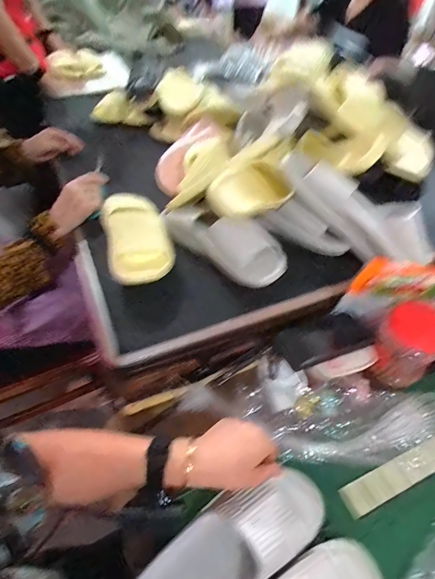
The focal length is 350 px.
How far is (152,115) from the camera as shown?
109.9cm

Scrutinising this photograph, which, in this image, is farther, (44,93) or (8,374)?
(44,93)

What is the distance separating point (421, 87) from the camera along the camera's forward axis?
1183 millimetres

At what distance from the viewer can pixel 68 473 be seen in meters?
0.41

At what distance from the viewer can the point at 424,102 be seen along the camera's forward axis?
1188 millimetres

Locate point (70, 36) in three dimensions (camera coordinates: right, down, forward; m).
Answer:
(-0.723, -1.247, 1.707)

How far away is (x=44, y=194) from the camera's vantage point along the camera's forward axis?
1008 millimetres

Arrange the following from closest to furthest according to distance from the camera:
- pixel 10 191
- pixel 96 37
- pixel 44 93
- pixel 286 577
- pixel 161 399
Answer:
1. pixel 286 577
2. pixel 161 399
3. pixel 10 191
4. pixel 44 93
5. pixel 96 37

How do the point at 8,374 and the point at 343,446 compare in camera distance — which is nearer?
the point at 343,446

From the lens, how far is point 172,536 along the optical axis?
0.42 meters

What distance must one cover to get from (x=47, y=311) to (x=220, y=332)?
1.584 feet

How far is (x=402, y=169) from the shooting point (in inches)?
30.31

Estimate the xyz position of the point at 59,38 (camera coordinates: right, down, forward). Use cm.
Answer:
(-72.8, -115.5, 159.4)

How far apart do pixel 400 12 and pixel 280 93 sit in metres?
0.96

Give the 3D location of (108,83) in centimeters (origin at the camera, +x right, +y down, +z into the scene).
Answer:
(-51.4, -97.2, 163.6)

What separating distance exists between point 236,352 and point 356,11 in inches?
59.81

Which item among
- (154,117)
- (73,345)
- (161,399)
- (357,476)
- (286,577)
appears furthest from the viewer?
(154,117)

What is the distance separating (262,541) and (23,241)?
2.063ft

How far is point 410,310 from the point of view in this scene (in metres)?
0.55

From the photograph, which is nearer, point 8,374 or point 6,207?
point 8,374

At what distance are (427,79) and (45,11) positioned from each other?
180.8 cm

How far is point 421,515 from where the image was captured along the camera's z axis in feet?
1.53

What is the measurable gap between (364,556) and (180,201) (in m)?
0.62
